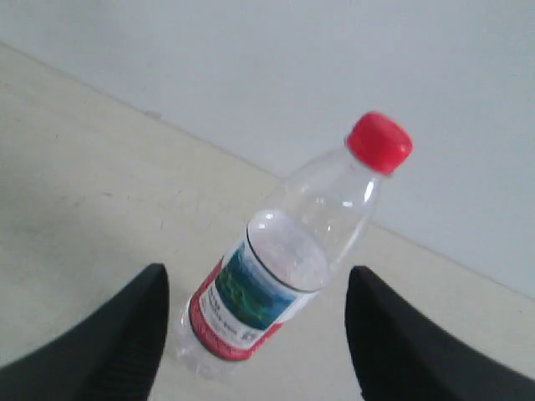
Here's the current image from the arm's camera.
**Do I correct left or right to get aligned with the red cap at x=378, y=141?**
Looks like right.

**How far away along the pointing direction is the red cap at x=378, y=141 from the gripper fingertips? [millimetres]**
Still 79 millimetres.

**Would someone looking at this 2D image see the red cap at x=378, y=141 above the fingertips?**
Yes.

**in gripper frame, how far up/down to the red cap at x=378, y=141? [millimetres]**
It's 24 millimetres up in the gripper's frame.

